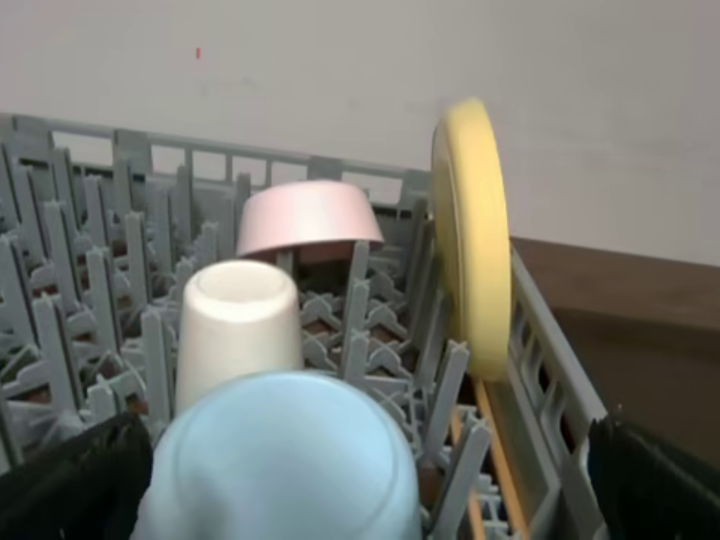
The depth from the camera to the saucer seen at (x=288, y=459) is 18 centimetres.
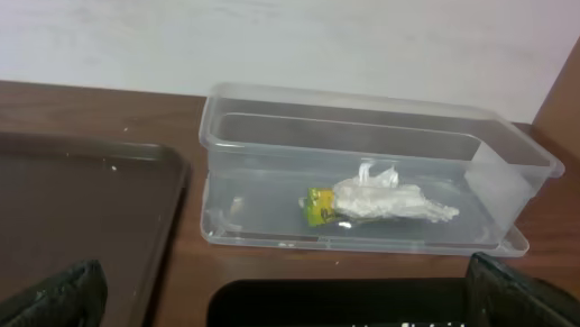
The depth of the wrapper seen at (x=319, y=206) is 34 centimetres.
